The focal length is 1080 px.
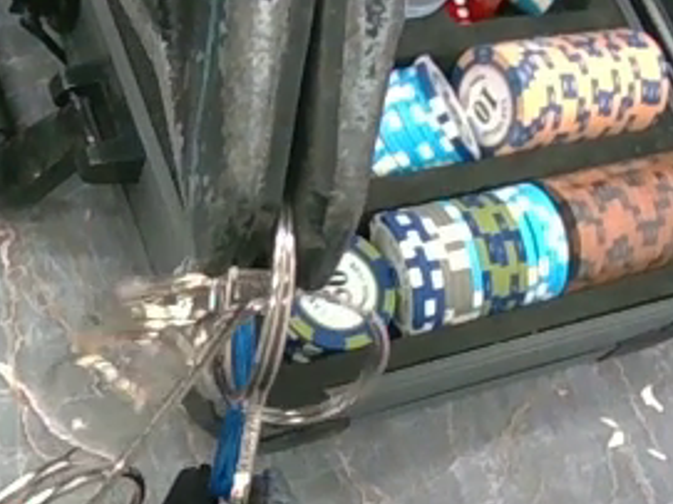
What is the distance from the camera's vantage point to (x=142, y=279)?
36.4cm

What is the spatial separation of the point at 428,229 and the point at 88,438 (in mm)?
124

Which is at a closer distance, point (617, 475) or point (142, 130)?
point (142, 130)

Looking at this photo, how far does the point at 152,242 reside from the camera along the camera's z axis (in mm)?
330

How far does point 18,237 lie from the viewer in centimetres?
35.3

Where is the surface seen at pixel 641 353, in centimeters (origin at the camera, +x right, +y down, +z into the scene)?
(11.7, 4.0, 42.4)

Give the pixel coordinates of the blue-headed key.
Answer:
[227,448]

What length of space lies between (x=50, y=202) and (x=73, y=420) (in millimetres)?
78

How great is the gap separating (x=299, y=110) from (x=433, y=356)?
0.781 ft

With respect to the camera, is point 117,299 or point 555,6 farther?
point 555,6

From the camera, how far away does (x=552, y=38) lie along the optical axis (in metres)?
0.389

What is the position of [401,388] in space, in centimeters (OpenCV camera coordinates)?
(1.9, 4.2, 32.3)

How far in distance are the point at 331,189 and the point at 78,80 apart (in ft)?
0.807

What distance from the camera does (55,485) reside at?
1.056 ft

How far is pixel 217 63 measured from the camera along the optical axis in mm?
95

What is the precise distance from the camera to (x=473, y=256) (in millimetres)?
327

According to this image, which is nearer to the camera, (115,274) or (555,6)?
(115,274)

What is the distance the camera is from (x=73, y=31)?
13.91 inches
